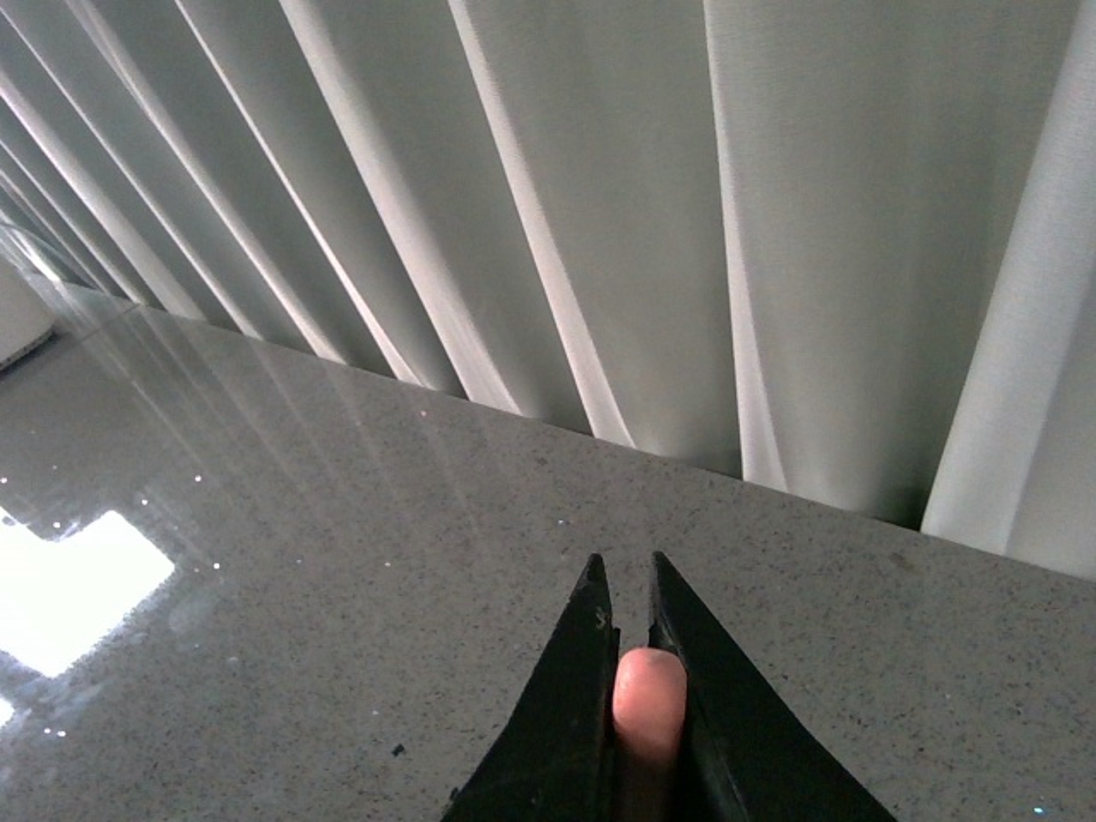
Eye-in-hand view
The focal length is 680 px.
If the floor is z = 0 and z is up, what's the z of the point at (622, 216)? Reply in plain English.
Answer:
Its height is 8.2 inches.
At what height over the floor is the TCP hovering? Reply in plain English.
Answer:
I'd estimate 12.1 inches.
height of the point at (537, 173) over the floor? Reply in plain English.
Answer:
It's 9.8 inches up.
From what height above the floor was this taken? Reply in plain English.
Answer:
It's 15.3 inches up.
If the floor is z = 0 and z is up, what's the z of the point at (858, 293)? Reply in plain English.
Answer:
It's 6.6 inches up.
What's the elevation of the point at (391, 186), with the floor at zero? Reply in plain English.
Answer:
Its height is 9.3 inches.
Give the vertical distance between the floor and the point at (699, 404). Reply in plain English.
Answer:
Its height is 1.8 inches.
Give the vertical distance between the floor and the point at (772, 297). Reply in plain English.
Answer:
It's 7.0 inches up.
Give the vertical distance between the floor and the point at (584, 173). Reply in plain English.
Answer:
It's 9.5 inches up.
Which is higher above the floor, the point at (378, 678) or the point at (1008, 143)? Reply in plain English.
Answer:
It's the point at (1008, 143).
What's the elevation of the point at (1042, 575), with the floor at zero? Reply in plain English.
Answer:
It's 0.0 inches up.
